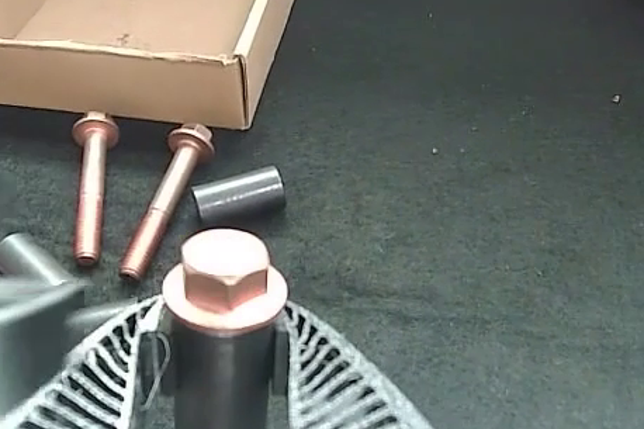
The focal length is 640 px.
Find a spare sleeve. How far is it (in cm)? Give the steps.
Pixel: (239, 197)
Edges: (197, 210), (283, 187)
Apparent span = √((283 - 197)² + (210 - 187)²) = 89 px
True span ≈ 3.6 cm
Distance from the camera = focal length · true span / apparent span = 640 · 3.6 / 89 = 25.9 cm
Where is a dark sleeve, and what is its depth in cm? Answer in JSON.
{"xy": [217, 394], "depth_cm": 11.9}
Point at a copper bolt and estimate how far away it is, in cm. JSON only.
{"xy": [224, 279], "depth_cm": 10.9}
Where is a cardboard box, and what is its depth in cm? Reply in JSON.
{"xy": [94, 71], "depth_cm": 28.6}
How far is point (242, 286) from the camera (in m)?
0.111
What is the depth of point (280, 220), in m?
0.267
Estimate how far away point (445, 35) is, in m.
0.343
